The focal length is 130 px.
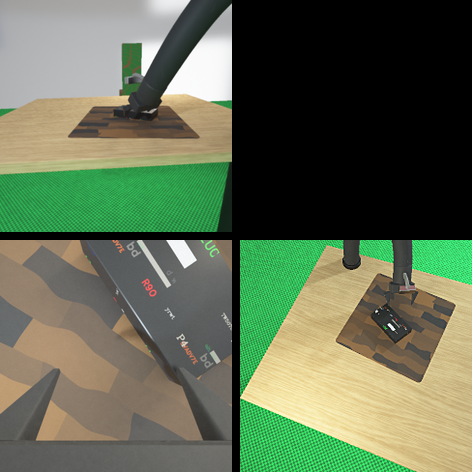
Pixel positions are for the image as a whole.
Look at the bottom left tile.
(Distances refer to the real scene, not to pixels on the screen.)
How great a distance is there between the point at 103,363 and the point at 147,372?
4.9 centimetres

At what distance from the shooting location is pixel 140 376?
0.140 m

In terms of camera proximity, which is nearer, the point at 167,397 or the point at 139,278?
the point at 139,278

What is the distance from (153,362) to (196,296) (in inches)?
2.77

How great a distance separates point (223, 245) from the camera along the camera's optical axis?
140 millimetres

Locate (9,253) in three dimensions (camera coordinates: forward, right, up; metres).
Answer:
(0.134, -0.109, 0.104)

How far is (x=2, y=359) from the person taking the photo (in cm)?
13.6

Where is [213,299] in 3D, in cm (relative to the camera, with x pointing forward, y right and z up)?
(11.0, 8.2, 4.7)

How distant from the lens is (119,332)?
13.9 centimetres

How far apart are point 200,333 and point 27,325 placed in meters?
0.165

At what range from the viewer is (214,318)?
11.0 cm

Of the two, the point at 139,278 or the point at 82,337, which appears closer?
the point at 139,278

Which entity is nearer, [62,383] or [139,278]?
[139,278]

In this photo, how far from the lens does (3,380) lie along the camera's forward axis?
13.6cm

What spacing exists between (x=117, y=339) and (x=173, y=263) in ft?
0.265

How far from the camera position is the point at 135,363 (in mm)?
140

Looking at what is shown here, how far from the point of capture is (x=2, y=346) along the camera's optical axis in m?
0.135
